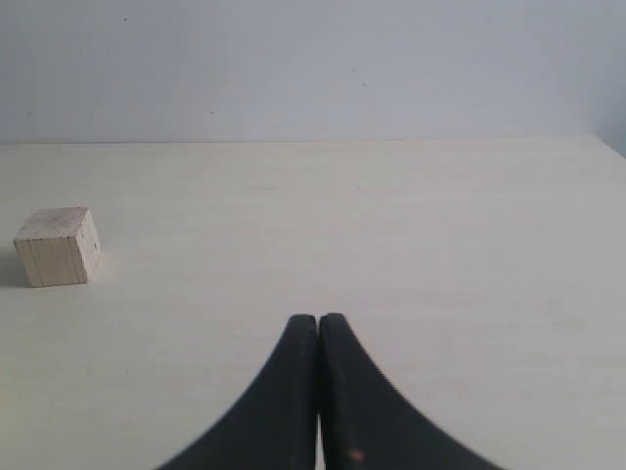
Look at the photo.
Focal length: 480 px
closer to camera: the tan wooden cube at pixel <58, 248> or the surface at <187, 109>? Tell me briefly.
The tan wooden cube at pixel <58, 248> is closest.

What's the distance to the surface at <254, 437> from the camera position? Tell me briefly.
About 6.7 centimetres from the camera.

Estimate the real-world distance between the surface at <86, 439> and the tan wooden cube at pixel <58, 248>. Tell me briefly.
Roughly 16.8 centimetres in a straight line.

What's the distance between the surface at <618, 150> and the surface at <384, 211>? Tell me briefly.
Approximately 41.6 centimetres.

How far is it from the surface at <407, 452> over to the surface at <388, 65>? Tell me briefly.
They're about 61.6 centimetres apart.

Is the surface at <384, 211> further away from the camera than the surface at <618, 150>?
No

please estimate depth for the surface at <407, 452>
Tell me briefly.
Close to 6.4 centimetres.

